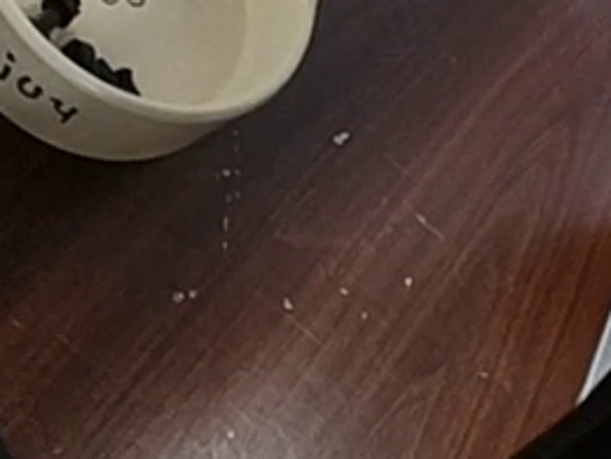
what is distance of the spot at pixel (122,457) to the camera
Use a full sentence.
The picture puts the spot at pixel (122,457) at a depth of 0.219 m.
what depth is the spot at pixel (338,24) at
Use a full sentence.
The camera depth at the spot at pixel (338,24) is 0.332 m.
Can you tell if the spot at pixel (57,296) is more than 0.5 m away from the camera?
No.
Give me the depth of the spot at pixel (520,101). Use a full sentence.
From the lens, the spot at pixel (520,101) is about 0.418 m away.
The spot at pixel (50,368) — depth? Use a full sentence.
From where the picture was taken, the spot at pixel (50,368) is about 0.213 m away.
Report the depth value at the spot at pixel (291,85). Use a full sentence.
The distance from the camera to the spot at pixel (291,85) is 0.305 m.
